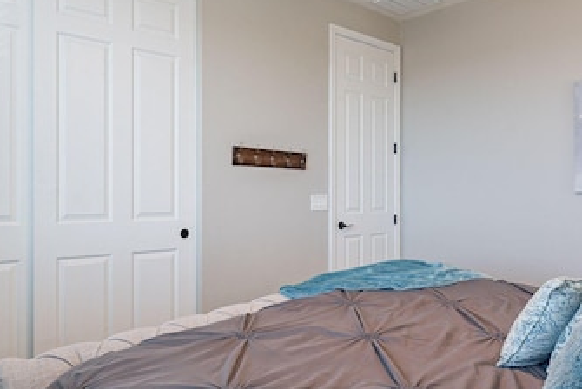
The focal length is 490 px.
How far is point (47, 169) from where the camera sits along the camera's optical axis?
259cm

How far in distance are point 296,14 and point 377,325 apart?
2.71 m

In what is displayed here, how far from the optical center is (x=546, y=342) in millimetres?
1191

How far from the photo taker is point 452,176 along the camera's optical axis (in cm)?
398

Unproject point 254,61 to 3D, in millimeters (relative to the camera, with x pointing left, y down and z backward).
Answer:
(243, -903, -3415)

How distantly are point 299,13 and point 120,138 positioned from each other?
168cm

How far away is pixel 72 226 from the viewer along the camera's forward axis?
8.70 ft

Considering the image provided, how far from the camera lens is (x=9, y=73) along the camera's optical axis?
8.21ft

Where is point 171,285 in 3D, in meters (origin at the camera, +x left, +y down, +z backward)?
(0.72, 0.55, -3.00)

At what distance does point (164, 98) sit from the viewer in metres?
3.00

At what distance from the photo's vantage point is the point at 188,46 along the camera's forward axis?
3103 mm

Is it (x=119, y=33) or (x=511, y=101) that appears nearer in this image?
(x=119, y=33)

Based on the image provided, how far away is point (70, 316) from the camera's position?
2.64 m

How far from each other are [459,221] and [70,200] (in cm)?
282

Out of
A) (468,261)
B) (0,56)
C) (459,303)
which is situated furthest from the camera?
(468,261)

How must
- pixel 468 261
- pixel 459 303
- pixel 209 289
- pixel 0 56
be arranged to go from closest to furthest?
pixel 459 303, pixel 0 56, pixel 209 289, pixel 468 261

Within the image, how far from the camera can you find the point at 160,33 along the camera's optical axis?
2.99 m

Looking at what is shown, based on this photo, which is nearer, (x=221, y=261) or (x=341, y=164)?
(x=221, y=261)

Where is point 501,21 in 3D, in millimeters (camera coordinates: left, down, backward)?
(-1576, -1288, -3683)

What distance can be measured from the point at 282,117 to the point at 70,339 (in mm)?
1955

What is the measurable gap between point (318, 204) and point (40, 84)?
2.01 m

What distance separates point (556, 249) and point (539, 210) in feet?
0.95

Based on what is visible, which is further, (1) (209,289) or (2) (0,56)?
(1) (209,289)
